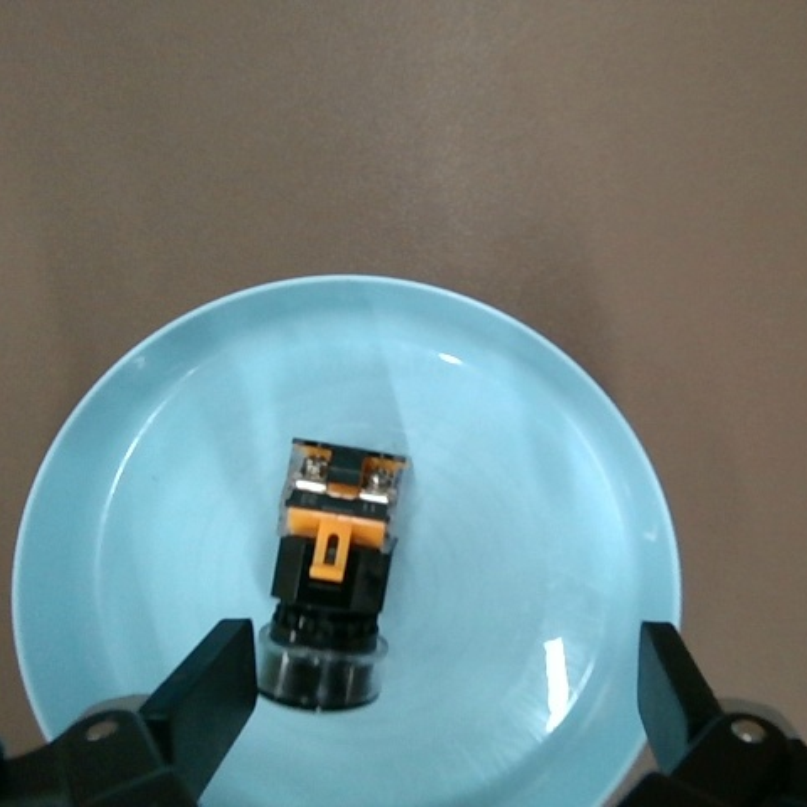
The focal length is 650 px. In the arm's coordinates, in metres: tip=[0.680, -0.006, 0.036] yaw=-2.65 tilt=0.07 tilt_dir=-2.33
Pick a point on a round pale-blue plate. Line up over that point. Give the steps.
Round pale-blue plate: pixel (145, 437)
Where the gripper would land: (446, 607)
Gap right in the image ≈ -0.087 m
Gap up in the image ≈ 0.054 m
Image right, in the arm's axes = (cos(yaw), sin(yaw)) = (cos(-2.65), sin(-2.65)) = (-0.882, -0.472)
Image up, in the arm's axes = (-sin(yaw), cos(yaw)) = (0.472, -0.882)
Move = gap right × image right + gap up × image up = -0.087 × (-0.882, -0.472) + 0.054 × (0.472, -0.882) = (0.102, -0.007) m
New position = tip + move = (0.680, -0.006) + (0.102, -0.007) = (0.782, -0.013) m
Distance to move = √(0.102² + (-0.007)²) = 0.102 m
Lined up to begin with (within 0.02 m)? 0.102 ≥ 0.02, so no
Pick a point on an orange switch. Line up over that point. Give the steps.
Orange switch: pixel (335, 564)
Where the gripper would land: (446, 607)
Gap right in the image ≈ -0.028 m
Gap up in the image ≈ 0.024 m
Image right, in the arm's axes = (cos(yaw), sin(yaw)) = (cos(-2.65), sin(-2.65)) = (-0.882, -0.472)
Image up, in the arm's axes = (-sin(yaw), cos(yaw)) = (0.472, -0.882)
Move = gap right × image right + gap up × image up = -0.028 × (-0.882, -0.472) + 0.024 × (0.472, -0.882) = (0.036, -0.008) m
New position = tip + move = (0.680, -0.006) + (0.036, -0.008) = (0.716, -0.014) m
Distance to move = √(0.036² + (-0.008)²) = 0.037 m
Lined up to begin with (within 0.02 m)? 0.037 ≥ 0.02, so no
